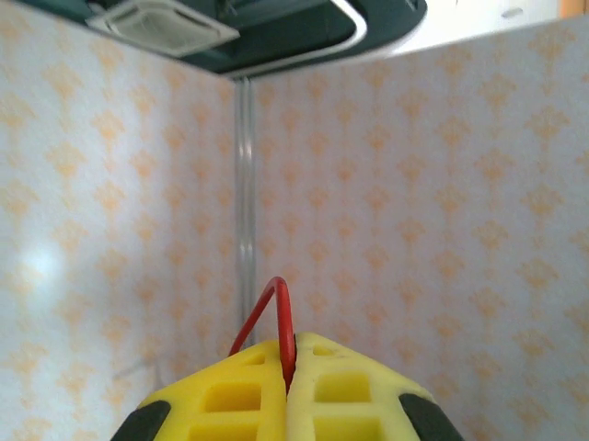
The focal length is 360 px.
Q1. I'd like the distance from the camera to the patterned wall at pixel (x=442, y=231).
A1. About 68.3 centimetres

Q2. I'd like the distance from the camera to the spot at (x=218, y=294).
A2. About 88.2 centimetres

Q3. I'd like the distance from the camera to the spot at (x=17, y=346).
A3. About 53.8 centimetres

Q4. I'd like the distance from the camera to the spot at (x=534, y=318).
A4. About 61.1 centimetres

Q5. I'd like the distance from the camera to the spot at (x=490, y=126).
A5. About 62.4 centimetres

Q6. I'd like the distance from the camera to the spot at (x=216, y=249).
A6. About 86.9 centimetres

